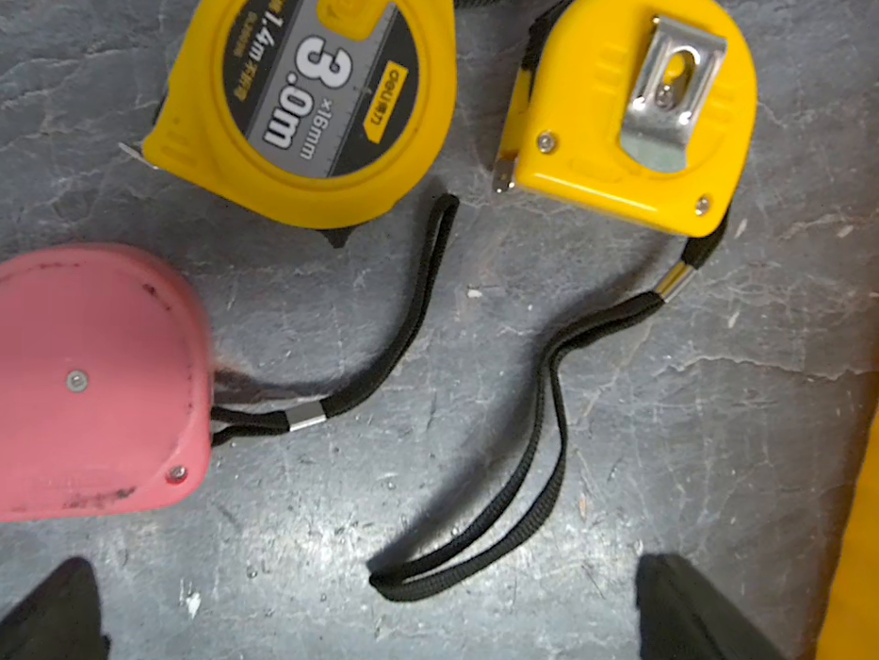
the metal clip at x=664, y=107 width, estimated (cm): 1.7
